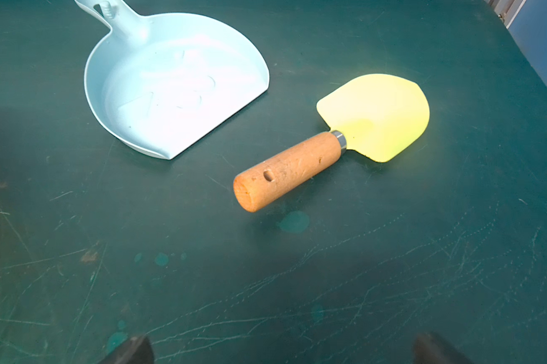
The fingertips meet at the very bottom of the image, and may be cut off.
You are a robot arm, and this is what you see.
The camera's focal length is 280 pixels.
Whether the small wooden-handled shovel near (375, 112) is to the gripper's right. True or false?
true
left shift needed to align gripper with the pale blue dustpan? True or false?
true
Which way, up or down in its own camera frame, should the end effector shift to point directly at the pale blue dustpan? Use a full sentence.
As shown by the wrist cam, the gripper reaches the pale blue dustpan in aim by moving up.
